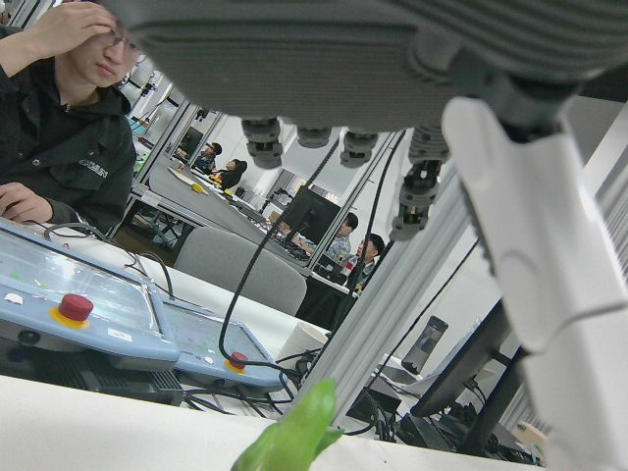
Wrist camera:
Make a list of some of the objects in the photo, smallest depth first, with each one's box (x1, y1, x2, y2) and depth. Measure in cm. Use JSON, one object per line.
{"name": "green pepper", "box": [232, 379, 343, 471], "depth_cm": 20.7}
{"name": "black computer monitor", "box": [410, 300, 510, 417], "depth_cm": 85.1}
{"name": "gray chair", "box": [175, 227, 306, 315], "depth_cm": 127.3}

